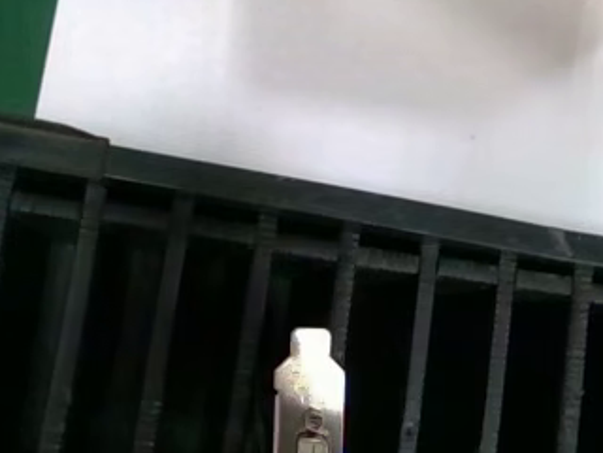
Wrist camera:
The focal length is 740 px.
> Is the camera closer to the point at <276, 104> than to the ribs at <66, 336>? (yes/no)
no
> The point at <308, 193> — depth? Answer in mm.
approx. 322mm
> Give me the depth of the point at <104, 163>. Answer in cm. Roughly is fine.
approx. 30cm
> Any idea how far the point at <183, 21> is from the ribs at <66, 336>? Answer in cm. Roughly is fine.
approx. 24cm
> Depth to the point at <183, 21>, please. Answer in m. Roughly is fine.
approx. 0.46m
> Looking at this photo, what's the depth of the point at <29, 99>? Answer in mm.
approx. 1076mm
